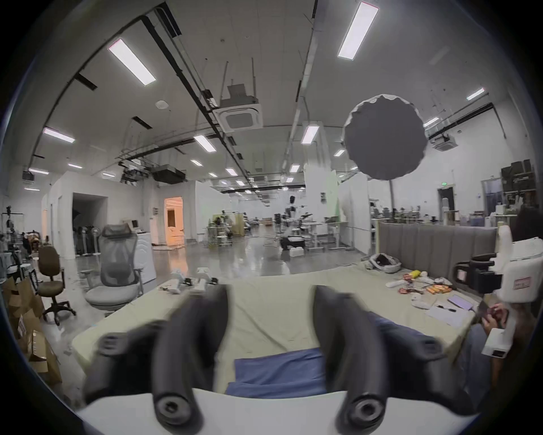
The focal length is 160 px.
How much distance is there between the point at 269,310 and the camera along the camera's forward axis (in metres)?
0.753

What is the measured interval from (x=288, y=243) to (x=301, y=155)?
16.009 ft

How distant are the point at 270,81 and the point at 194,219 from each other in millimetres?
6231

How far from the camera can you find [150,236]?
2269 millimetres

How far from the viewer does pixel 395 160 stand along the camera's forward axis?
1.137 metres

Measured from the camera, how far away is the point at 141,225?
5.822 m

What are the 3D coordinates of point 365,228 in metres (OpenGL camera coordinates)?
(1.926, -0.207, -2.931)

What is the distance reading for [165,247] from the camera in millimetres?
5655

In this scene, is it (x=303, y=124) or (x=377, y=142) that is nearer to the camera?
(x=377, y=142)

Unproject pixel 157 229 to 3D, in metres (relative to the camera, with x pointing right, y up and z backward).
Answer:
(-5.484, -0.554, -6.461)

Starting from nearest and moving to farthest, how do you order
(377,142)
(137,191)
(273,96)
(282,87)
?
(377,142), (282,87), (273,96), (137,191)

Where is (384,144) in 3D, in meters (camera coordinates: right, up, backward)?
(1.001, 0.655, -1.097)

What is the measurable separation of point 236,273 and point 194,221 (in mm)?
4796

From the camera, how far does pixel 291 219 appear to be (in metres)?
4.523

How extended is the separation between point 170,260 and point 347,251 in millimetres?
4774

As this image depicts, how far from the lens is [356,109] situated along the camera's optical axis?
1.021m

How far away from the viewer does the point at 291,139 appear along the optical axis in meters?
6.272

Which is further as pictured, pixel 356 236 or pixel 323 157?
pixel 323 157

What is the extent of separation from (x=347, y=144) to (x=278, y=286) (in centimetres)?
133.7

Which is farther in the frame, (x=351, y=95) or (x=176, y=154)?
(x=176, y=154)

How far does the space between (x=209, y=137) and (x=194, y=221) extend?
12.395 feet

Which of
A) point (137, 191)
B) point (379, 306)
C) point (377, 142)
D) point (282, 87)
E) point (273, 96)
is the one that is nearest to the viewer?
point (379, 306)

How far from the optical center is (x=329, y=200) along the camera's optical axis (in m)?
4.640
